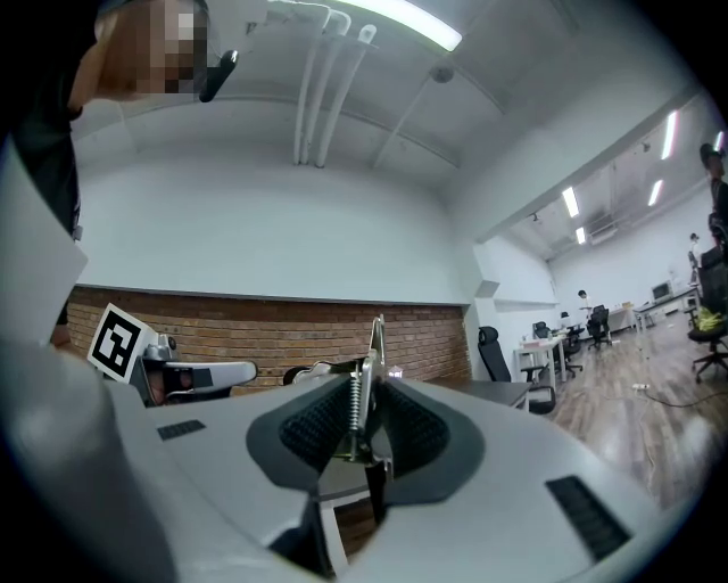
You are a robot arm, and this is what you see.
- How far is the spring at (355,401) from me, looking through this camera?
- 9.6 cm
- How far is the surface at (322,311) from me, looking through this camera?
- 120.8 cm
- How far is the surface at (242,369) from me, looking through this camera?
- 16.8 cm
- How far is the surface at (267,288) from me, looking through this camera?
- 98.0 cm
